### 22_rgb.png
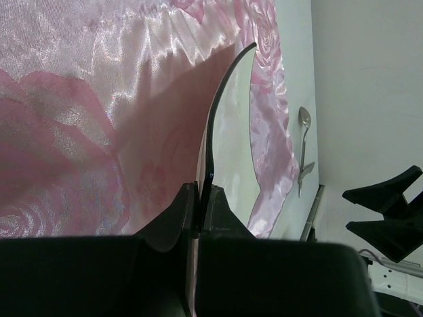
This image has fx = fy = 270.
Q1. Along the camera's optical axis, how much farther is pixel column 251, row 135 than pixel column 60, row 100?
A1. 217 millimeters

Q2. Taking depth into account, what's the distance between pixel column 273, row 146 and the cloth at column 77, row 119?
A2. 335 millimeters

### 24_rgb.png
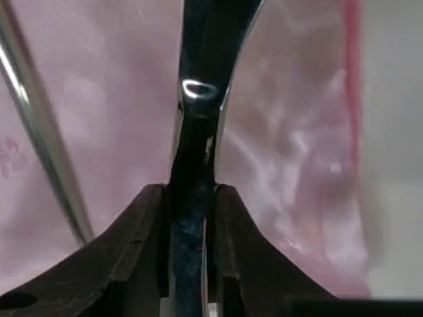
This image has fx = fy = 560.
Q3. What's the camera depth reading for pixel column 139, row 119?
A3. 178 millimeters

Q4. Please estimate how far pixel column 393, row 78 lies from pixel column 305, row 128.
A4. 34 millimeters

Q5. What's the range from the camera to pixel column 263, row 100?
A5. 172 millimeters

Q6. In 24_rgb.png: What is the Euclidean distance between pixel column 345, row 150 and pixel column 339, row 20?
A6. 45 millimeters

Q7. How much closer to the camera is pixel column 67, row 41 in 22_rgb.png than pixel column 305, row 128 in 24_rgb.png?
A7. 41 millimeters

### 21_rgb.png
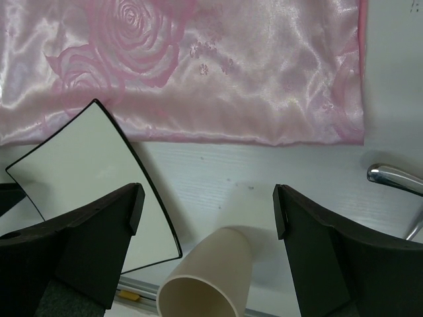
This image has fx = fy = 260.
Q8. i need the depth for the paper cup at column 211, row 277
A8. 204 millimeters

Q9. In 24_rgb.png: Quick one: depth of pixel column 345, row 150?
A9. 185 millimeters

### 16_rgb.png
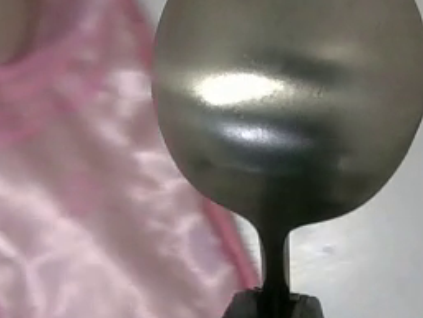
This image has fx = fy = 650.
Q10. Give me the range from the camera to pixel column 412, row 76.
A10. 111 millimeters

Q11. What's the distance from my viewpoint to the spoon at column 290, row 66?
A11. 111 millimeters

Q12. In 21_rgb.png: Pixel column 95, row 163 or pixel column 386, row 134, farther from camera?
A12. pixel column 95, row 163

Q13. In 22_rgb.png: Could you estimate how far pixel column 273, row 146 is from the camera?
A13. 432 millimeters

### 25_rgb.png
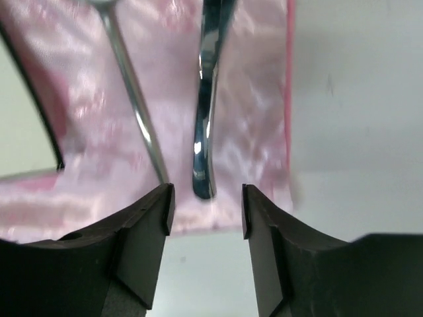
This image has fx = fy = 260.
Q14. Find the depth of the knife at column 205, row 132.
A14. 188 millimeters

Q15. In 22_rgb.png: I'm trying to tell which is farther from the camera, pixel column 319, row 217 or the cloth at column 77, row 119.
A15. pixel column 319, row 217

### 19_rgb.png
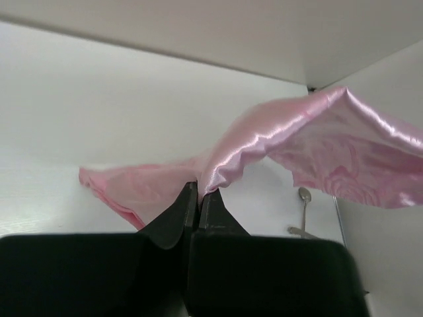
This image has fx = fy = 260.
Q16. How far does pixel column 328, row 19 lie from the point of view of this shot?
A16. 605 millimeters

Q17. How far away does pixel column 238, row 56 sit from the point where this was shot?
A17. 722 millimeters

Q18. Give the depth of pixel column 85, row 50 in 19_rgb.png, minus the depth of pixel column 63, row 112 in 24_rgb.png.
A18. 389 millimeters

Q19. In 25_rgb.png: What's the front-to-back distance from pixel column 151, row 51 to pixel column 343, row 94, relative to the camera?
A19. 30 millimeters

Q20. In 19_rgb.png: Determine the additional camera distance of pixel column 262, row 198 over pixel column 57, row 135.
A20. 220 millimeters

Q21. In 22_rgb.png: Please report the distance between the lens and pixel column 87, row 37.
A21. 147 millimeters

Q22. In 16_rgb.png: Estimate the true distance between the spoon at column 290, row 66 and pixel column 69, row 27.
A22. 252 millimeters

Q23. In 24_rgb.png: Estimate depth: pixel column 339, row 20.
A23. 162 millimeters

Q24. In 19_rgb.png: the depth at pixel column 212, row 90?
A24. 723 millimeters

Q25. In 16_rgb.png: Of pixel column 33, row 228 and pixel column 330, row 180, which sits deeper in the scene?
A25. pixel column 33, row 228

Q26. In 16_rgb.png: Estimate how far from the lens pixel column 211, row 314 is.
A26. 309 millimeters

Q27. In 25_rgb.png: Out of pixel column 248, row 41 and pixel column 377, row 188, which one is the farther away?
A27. pixel column 377, row 188

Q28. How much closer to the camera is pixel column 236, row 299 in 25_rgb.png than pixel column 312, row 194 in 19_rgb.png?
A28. 527 millimeters

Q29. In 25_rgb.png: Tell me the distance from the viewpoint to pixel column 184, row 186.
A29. 214 millimeters

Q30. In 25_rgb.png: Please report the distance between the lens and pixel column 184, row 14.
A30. 150 millimeters

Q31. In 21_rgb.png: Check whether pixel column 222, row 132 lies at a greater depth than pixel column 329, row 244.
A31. yes

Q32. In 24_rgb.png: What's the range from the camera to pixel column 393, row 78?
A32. 181 millimeters

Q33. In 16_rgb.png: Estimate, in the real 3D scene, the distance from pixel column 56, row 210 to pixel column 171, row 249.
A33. 68 millimeters

